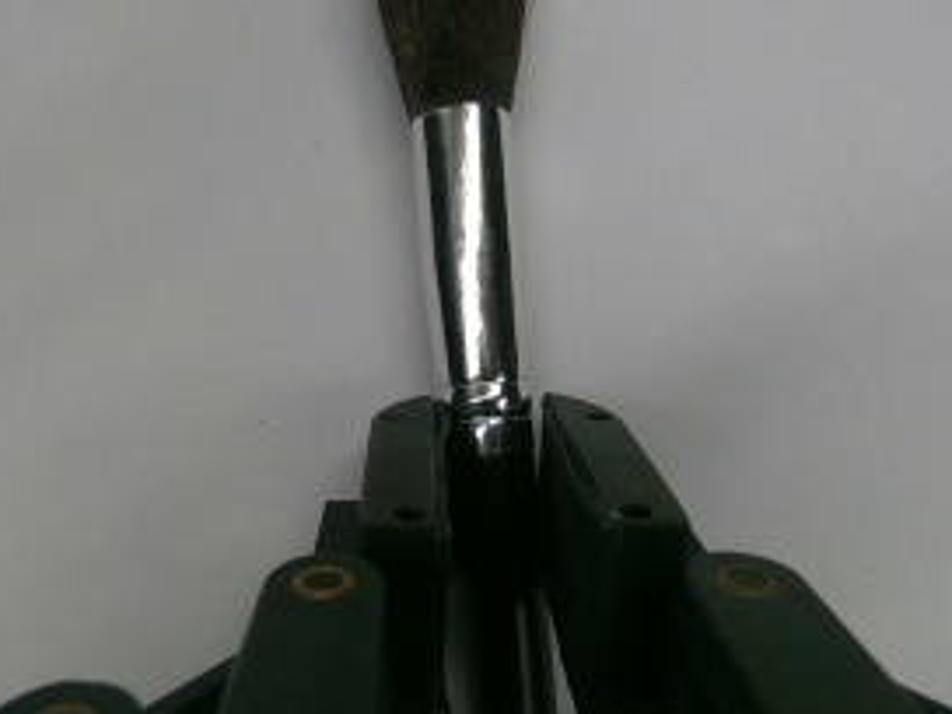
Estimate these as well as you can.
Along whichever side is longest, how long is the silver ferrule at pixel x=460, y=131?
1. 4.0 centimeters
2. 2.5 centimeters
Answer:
1.
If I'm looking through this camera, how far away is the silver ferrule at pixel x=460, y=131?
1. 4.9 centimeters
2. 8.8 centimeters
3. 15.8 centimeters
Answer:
2.
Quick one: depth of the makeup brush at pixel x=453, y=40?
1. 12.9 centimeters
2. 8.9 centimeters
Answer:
2.
